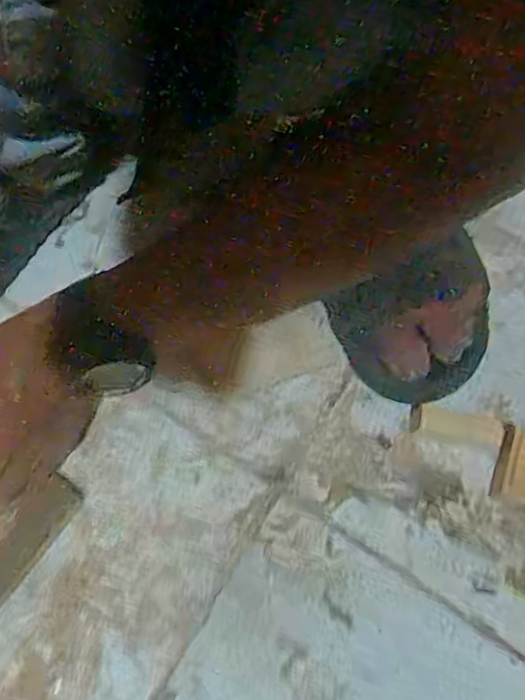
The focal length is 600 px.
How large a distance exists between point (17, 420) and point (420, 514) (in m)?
0.262

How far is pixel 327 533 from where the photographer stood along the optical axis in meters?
0.395

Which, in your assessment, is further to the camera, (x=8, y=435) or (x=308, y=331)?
(x=308, y=331)

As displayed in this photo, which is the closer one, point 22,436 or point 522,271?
point 22,436

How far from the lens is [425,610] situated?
0.392 meters

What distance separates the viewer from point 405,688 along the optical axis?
0.370 meters

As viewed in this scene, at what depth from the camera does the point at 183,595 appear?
1.194ft

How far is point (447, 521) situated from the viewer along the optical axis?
416mm

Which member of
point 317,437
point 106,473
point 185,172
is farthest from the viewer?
point 317,437

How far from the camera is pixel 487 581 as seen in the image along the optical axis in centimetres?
40.6

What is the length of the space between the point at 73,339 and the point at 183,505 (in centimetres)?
12.7

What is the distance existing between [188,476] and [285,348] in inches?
4.64

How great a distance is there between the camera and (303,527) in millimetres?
394

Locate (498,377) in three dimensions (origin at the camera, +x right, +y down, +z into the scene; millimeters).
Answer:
(164, 16, 478)

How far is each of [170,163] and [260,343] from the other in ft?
0.513

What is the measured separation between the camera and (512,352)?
500 millimetres

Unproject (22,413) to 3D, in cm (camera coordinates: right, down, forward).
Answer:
(-15.4, 4.0, 36.2)

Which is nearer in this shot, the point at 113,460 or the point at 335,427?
the point at 113,460

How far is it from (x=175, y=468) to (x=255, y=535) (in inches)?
2.52

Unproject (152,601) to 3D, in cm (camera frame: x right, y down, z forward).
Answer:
(-6.9, 14.7, 36.0)

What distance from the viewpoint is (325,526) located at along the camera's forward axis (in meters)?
0.398

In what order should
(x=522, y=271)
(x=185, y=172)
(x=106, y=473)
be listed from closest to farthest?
(x=185, y=172), (x=106, y=473), (x=522, y=271)

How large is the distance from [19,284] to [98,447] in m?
0.158
